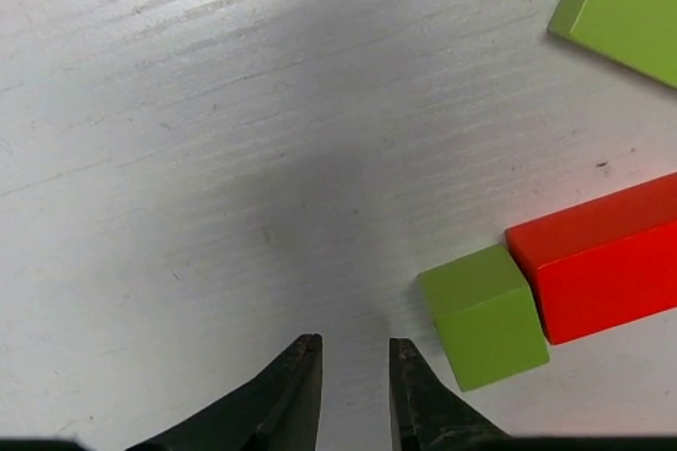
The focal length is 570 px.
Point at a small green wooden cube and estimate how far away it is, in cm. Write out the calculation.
Pixel: (479, 295)
Endpoints: (464, 258), (508, 376)
Size in the image = sqrt((508 - 464)^2 + (376 - 258)^2) = 126 px
Real size ≈ 3.3 cm
Depth = focal length * real size / size in the image = 570 * 3.3 / 126 = 14.9 cm
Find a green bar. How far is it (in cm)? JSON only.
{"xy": [647, 2], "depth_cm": 12.0}
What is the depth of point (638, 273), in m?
0.137
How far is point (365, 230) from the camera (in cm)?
15.3
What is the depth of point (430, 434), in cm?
8.3
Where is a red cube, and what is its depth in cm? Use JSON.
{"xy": [643, 250], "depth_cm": 13.5}
